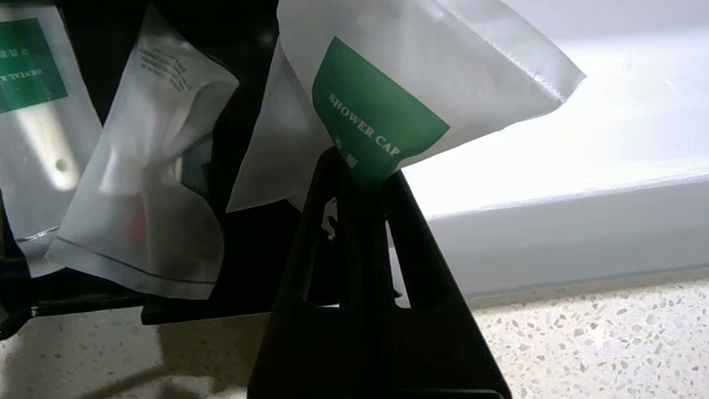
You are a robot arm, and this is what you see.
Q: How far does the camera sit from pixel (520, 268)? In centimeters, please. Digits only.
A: 27.6
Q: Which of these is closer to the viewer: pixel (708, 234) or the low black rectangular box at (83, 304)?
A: low black rectangular box at (83, 304)
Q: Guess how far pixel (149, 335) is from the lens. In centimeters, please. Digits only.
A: 21.5
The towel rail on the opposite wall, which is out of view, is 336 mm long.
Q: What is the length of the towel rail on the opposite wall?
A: 336 mm
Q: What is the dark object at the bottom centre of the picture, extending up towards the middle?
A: A black gripper
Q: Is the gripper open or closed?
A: The gripper is closed, with its tips together on a packet.
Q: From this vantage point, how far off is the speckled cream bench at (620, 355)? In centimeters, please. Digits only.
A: 25.5
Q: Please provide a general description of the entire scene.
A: A black gripper holds a translucent white packet with a green label reading "SHOWER CAP". To the left, further translucent packets lie in a black tray on a speckled, light-coloured surface. A smooth white object occupies the upper right of the view.
